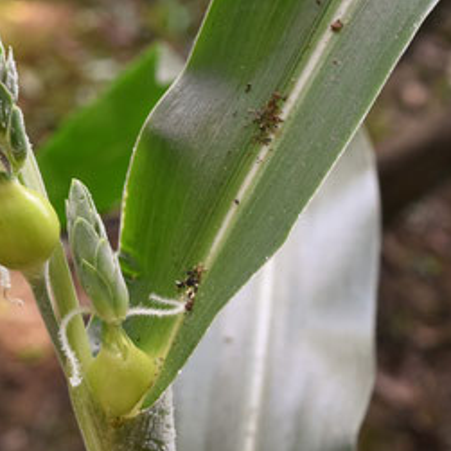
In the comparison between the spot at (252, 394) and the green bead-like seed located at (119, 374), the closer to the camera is the green bead-like seed located at (119, 374).
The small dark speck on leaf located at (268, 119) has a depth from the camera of 16.9 cm.
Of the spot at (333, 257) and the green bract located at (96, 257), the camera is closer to the green bract located at (96, 257).
